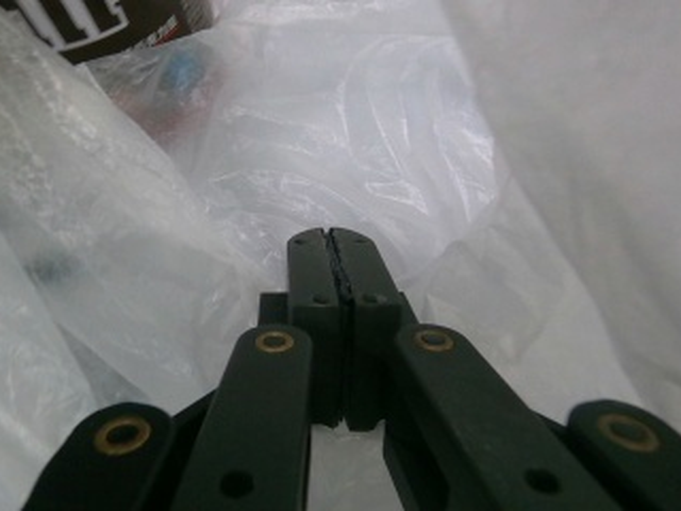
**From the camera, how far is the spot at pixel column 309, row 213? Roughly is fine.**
6 in

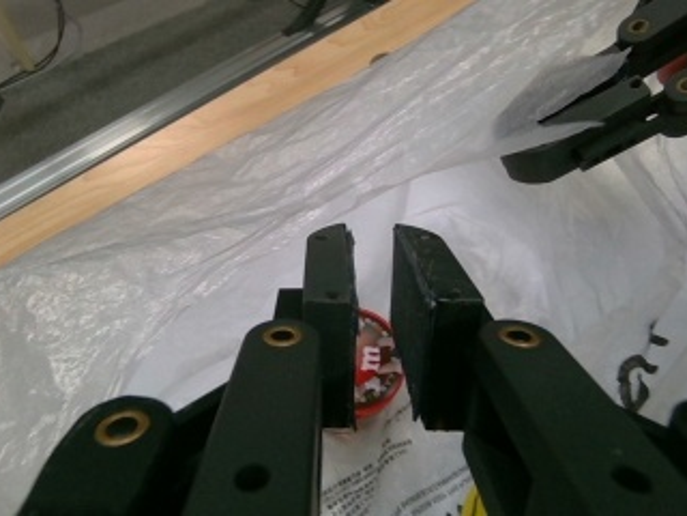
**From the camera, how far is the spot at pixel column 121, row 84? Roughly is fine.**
57 in

